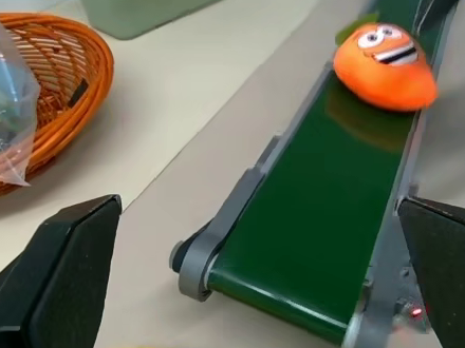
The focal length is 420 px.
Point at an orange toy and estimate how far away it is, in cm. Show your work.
Position in the image: (384, 68)
Edges: (351, 34), (424, 107)
Span in pixels = √((424 − 351)² + (107 − 34)²) = 103 px
Real span ≈ 8.5 cm
Depth = focal length × real span / span in pixels = 420 × 8.5 / 103 = 34.7 cm
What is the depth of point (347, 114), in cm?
33.2
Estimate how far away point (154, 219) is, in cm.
33.9
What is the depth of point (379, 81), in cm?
32.0
